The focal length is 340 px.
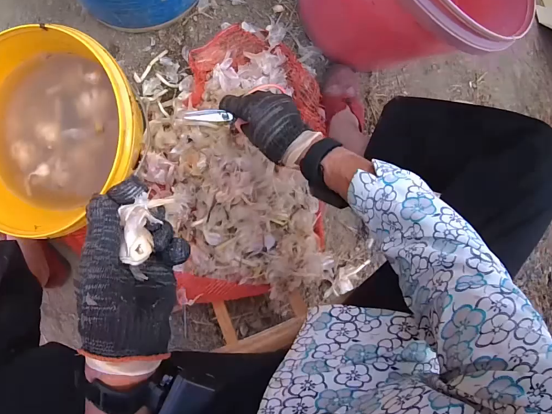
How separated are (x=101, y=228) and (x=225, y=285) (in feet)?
1.26

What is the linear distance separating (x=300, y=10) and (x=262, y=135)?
0.33 meters

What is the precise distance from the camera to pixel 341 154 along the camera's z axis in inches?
15.61

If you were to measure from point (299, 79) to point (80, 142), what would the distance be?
1.337 feet

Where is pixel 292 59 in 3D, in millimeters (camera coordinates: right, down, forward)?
(40, -276, 601)

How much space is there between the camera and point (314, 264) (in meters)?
0.61

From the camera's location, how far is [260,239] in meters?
0.61

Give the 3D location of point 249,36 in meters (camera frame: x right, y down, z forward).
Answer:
(-0.039, -0.313, 0.573)

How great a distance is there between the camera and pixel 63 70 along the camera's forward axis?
0.38 metres

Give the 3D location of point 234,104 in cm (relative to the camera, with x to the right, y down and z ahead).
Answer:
(-5.3, -13.4, 43.0)

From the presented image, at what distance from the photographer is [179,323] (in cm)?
64.1

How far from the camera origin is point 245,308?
67.8 cm

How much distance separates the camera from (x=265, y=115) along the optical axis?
1.382 ft

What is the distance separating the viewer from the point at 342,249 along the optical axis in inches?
28.00

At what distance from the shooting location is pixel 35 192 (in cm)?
41.1
